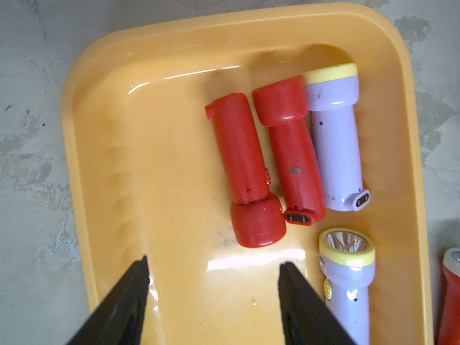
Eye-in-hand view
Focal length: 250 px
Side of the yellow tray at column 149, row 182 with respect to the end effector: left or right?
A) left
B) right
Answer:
A)
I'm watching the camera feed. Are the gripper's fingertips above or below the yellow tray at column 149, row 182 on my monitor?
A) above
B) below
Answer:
B)
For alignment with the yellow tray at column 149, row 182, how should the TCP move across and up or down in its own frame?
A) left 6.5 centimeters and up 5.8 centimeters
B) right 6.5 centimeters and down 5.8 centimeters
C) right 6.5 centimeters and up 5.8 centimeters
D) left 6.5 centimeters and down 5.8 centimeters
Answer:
D)
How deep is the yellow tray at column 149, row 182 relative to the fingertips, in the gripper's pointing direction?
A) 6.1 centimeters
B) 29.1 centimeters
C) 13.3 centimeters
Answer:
C)
